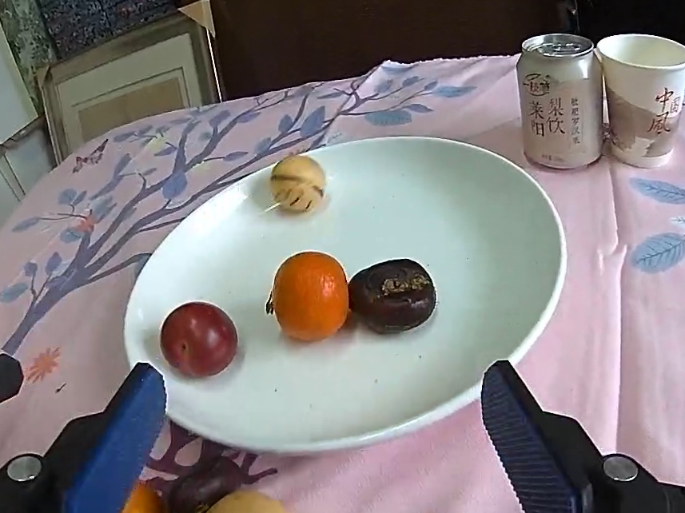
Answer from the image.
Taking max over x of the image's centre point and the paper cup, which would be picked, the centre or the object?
the object

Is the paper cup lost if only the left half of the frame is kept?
yes

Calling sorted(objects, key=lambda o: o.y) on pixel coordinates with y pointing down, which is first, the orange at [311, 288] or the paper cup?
the paper cup

